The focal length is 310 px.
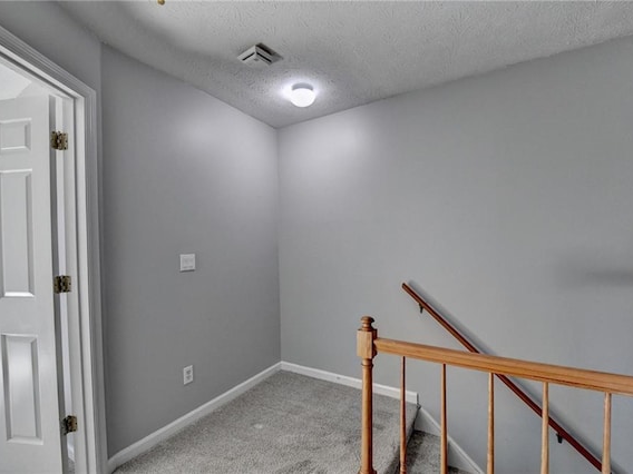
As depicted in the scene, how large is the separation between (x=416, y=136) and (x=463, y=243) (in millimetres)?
880

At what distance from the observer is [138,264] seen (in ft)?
6.15

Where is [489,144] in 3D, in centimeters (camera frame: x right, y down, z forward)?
(118, -64, 213)

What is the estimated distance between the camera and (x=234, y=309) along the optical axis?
8.31ft

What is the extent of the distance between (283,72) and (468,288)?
1951 mm

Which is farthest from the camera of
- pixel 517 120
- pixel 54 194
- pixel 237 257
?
pixel 237 257

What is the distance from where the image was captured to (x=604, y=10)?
1.56m

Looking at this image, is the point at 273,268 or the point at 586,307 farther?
the point at 273,268

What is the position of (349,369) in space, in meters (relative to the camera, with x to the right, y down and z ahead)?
(0.28, 1.13, 2.66)

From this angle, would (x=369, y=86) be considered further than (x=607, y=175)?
Yes

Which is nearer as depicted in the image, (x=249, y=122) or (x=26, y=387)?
(x=26, y=387)

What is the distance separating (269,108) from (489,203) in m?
1.85

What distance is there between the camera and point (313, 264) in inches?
112

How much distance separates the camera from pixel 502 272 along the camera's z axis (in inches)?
82.3

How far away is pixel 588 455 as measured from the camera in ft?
5.89

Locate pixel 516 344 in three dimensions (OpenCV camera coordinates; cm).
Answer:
(131, 70, 205)

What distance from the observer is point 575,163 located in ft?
6.16

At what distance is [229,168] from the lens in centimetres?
252

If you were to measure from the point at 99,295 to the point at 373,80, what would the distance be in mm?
2173

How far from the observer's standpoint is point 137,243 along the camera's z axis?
6.14ft

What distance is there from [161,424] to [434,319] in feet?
6.38

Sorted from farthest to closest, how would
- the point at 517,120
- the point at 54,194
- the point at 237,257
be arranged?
the point at 237,257
the point at 517,120
the point at 54,194

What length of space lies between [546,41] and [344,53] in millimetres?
1162
